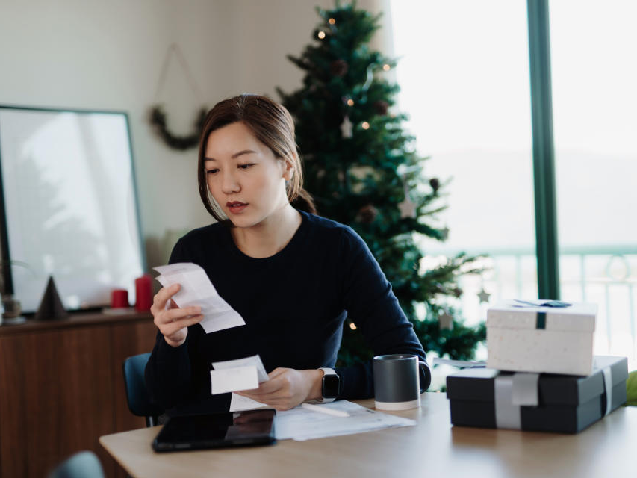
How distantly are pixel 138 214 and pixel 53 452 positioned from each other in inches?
48.6

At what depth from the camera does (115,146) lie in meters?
3.36

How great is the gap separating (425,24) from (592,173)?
124cm

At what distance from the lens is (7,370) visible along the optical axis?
259cm

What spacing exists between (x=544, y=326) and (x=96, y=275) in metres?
2.55

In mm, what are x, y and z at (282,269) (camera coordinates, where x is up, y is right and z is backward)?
(-73, -87, -1604)

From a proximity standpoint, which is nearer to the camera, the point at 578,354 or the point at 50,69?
the point at 578,354

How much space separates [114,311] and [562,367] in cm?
235

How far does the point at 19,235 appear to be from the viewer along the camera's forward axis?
3.01 meters

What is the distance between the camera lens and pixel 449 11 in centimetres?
355

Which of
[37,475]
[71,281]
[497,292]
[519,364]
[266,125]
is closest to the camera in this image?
[519,364]

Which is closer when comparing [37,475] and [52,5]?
[37,475]

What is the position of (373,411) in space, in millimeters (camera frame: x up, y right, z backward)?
(-331, 104, -1265)

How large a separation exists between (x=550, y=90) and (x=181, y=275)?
7.50ft

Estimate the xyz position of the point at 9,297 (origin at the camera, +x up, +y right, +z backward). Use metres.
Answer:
(-0.25, -1.33, -2.83)

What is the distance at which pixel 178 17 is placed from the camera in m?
3.73

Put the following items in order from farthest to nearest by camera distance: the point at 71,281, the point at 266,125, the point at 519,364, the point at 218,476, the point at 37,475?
the point at 71,281, the point at 37,475, the point at 266,125, the point at 519,364, the point at 218,476

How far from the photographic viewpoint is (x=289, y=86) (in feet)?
12.3

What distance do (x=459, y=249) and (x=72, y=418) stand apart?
265 centimetres

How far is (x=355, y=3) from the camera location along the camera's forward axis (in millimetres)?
2778

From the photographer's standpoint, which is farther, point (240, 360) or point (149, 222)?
point (149, 222)

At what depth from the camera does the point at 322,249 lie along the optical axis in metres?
1.65

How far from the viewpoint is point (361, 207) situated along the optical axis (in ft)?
8.95
